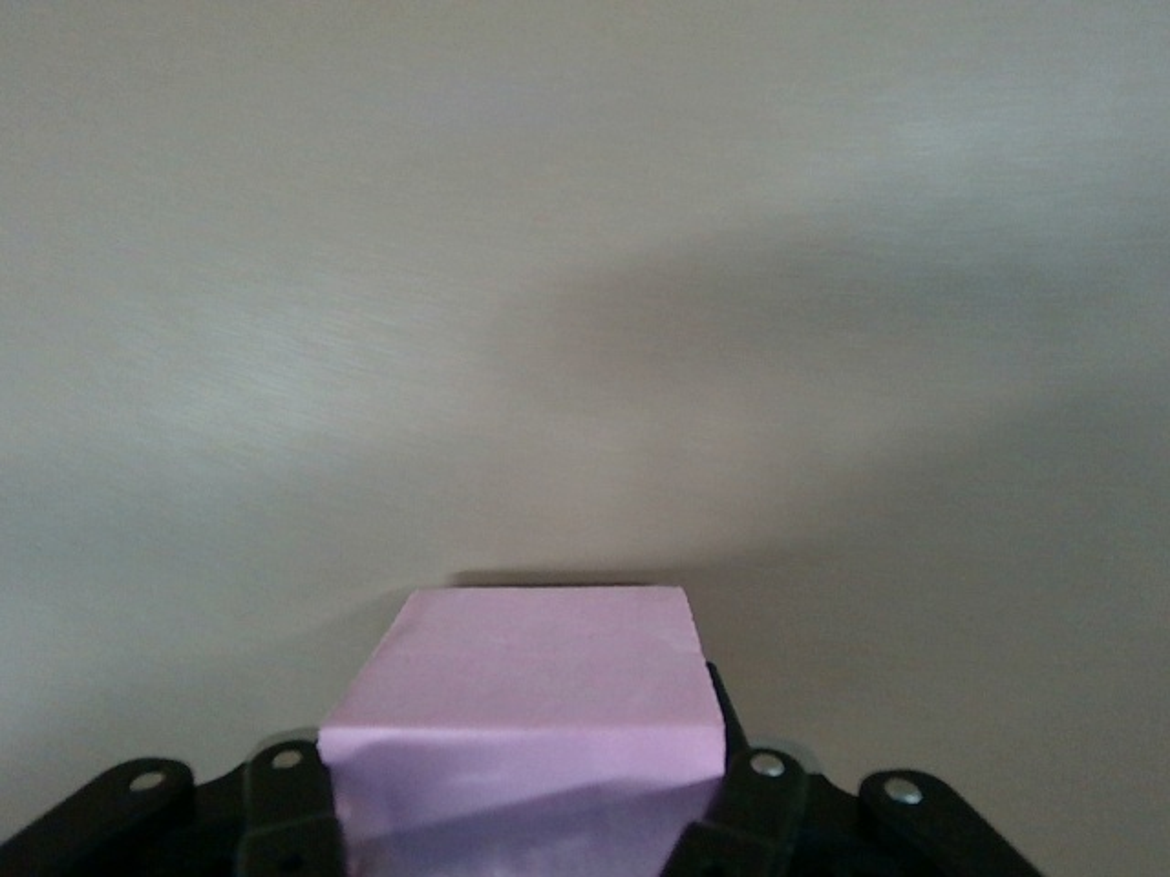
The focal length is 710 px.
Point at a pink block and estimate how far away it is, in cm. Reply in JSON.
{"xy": [525, 720], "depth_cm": 11.0}
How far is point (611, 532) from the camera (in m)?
0.18
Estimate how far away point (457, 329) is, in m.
0.17
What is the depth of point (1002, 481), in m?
0.17
